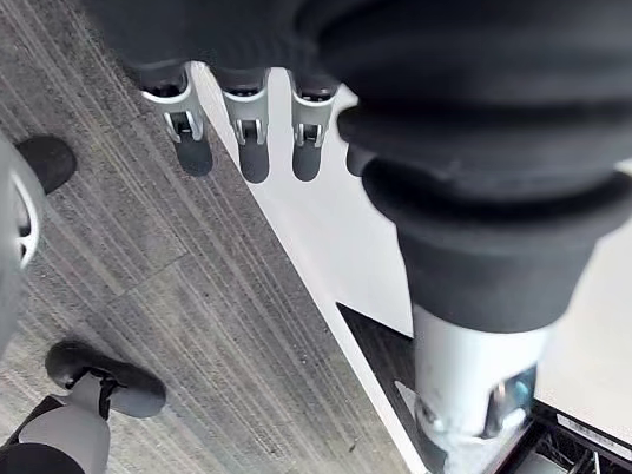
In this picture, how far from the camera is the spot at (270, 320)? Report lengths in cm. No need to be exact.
about 72 centimetres

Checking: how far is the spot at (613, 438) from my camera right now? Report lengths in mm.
about 312 millimetres

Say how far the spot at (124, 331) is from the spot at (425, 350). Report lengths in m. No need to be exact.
about 0.65 metres

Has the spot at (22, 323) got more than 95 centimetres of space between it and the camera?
no

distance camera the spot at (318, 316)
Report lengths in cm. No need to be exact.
about 76 centimetres

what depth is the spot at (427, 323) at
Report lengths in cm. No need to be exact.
about 7 centimetres

